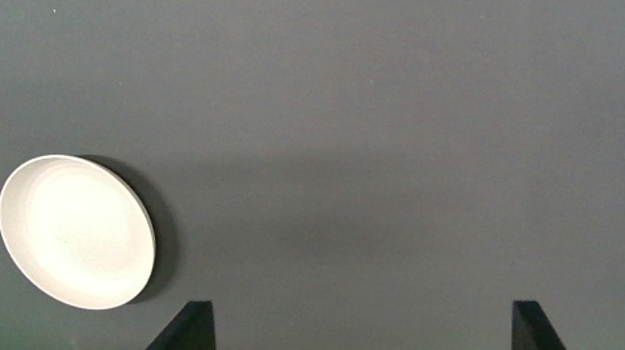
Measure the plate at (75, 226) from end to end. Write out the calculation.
True size ≈ 19.9 cm
Endpoints: (15, 170), (138, 292)
Apparent size = sqrt((138 - 15)^2 + (292 - 170)^2) = 173 px
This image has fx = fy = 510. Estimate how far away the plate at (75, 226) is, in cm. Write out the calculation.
Distance = focal length * true size / apparent size = 510 * 19.9 / 173 = 58.7 cm
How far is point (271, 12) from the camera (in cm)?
51.3
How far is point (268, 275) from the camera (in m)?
0.60
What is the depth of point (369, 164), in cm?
54.5
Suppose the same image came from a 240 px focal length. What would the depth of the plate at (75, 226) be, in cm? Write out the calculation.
Distance = focal length * true size / apparent size = 240 * 19.9 / 173 = 27.6 cm
